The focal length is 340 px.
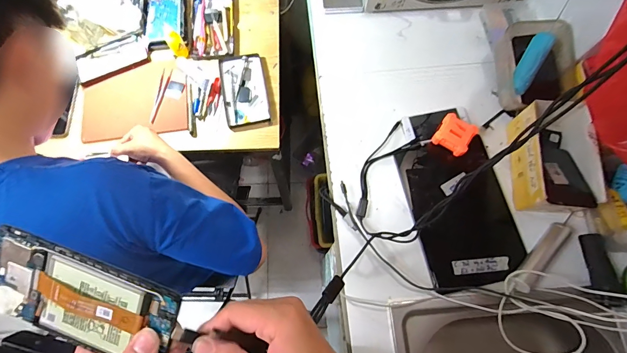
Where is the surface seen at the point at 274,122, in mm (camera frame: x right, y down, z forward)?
(-94, -128, 788)

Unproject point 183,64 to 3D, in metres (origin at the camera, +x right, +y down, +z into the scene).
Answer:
(-0.319, -0.275, 0.814)

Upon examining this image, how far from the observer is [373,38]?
2.497 ft

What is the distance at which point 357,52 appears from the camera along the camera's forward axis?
76.2 centimetres

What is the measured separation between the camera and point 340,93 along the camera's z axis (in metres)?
0.710

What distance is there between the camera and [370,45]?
76.1 cm

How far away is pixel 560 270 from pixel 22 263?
2.445ft

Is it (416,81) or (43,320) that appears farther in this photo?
(416,81)

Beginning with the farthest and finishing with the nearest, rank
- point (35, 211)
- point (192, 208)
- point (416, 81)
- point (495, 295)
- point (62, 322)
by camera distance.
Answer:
point (416, 81) → point (495, 295) → point (192, 208) → point (35, 211) → point (62, 322)

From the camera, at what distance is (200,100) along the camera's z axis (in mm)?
797

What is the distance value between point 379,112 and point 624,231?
0.456 metres

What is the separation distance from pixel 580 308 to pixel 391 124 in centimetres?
43.3

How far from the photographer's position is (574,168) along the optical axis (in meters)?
0.587

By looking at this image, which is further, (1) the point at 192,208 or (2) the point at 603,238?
(2) the point at 603,238

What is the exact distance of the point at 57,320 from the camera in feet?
0.850

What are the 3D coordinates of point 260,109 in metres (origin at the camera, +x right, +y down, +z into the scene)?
(-0.128, -0.159, 0.795)

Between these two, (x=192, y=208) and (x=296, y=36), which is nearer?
(x=192, y=208)

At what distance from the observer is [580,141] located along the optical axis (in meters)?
0.572

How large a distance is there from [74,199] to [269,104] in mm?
478

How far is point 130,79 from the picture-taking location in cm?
81.1

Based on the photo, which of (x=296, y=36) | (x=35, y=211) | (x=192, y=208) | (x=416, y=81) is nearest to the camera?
(x=35, y=211)

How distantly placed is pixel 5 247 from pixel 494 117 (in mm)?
758

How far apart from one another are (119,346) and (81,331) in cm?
3.5
